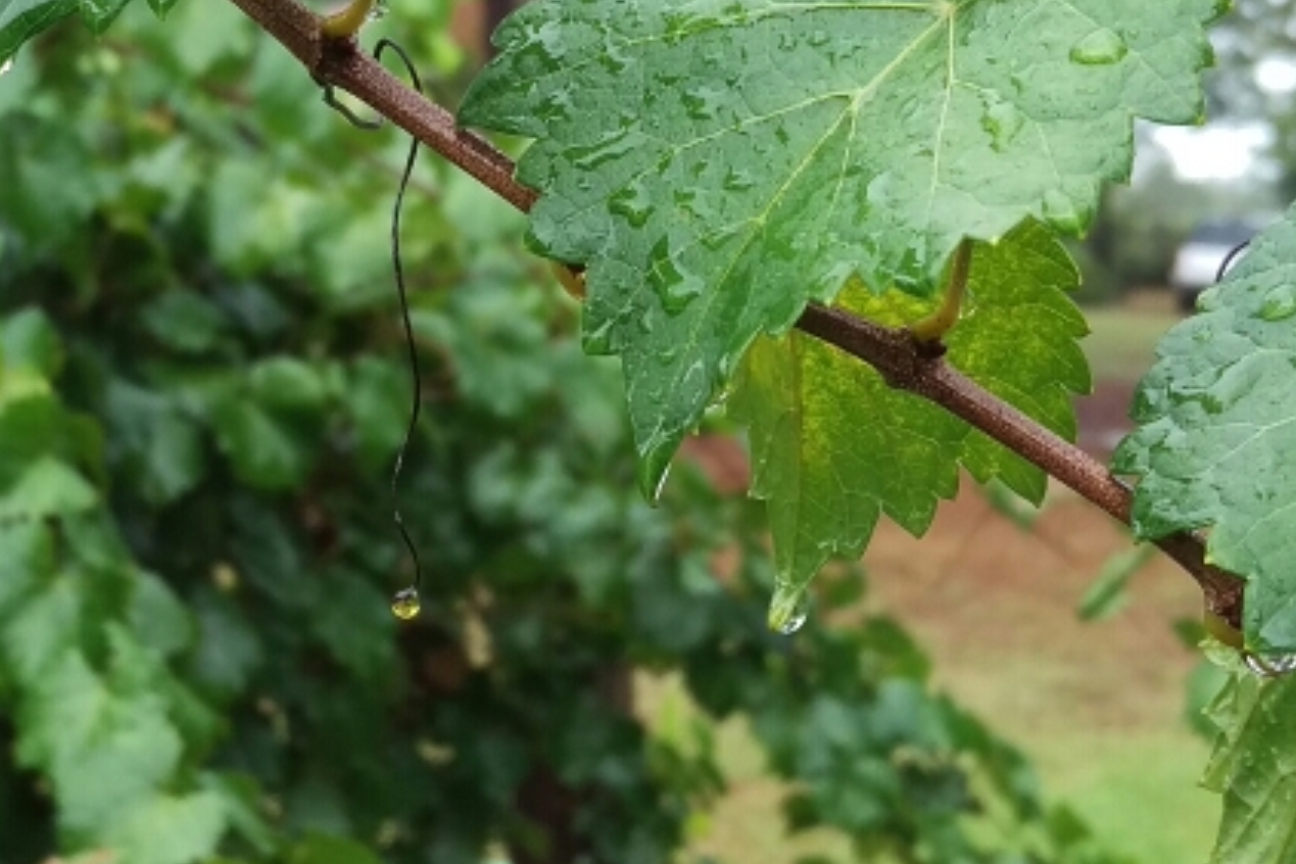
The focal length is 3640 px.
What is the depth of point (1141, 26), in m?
0.346
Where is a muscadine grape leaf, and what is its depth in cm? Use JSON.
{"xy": [831, 96], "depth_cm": 34.9}
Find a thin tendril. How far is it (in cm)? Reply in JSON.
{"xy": [409, 341], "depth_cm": 36.8}
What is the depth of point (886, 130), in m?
0.347
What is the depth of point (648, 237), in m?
0.348
